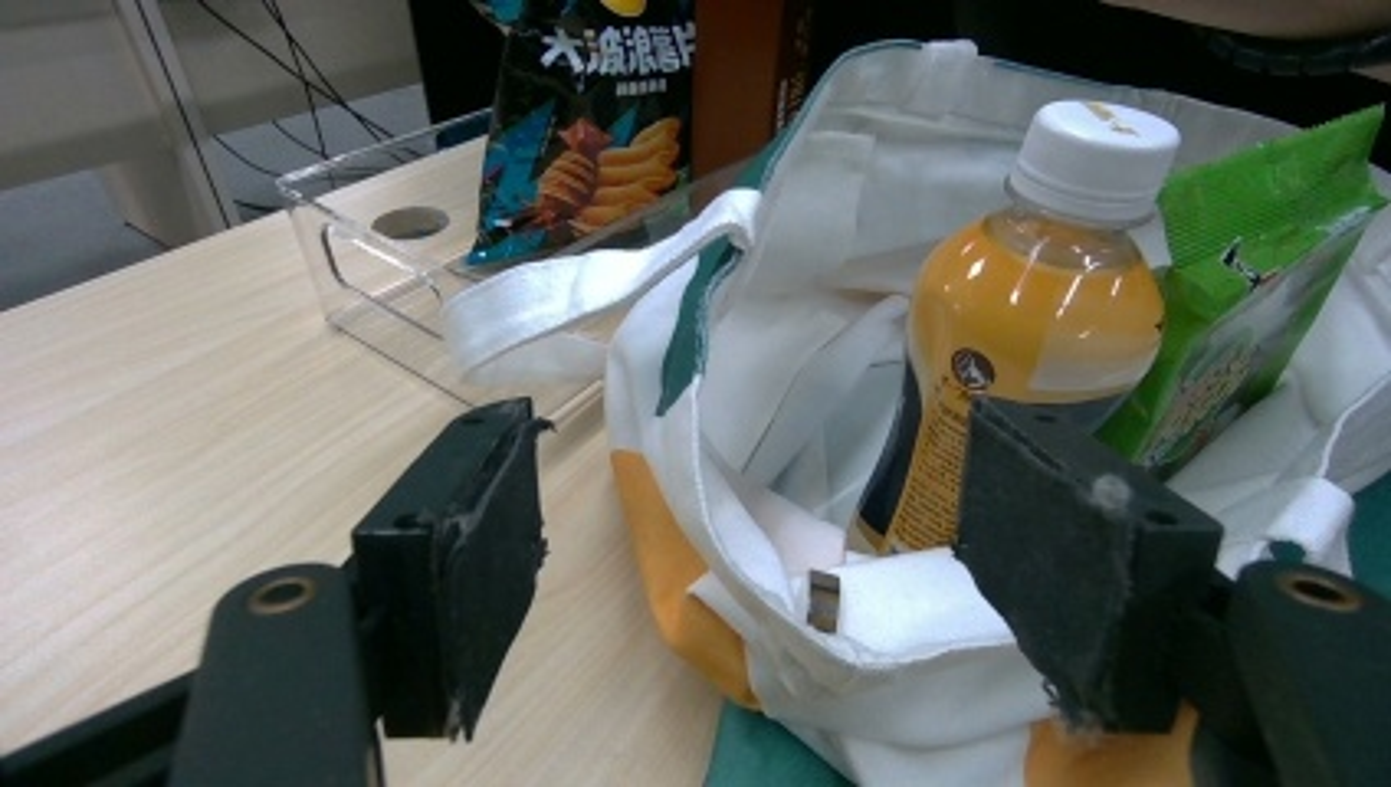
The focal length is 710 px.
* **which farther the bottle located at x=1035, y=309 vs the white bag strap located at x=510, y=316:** The white bag strap.
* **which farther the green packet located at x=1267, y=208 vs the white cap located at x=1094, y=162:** The green packet.
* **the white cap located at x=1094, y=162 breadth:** 1.1 in.
